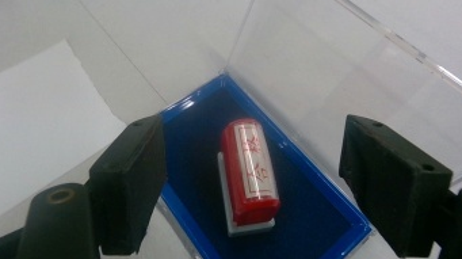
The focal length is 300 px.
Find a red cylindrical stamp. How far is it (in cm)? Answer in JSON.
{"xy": [252, 186], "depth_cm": 13.3}
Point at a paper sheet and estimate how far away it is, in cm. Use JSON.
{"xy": [29, 121], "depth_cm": 20.5}
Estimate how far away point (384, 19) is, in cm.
26.3
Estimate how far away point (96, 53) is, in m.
0.236
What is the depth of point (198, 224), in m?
0.159
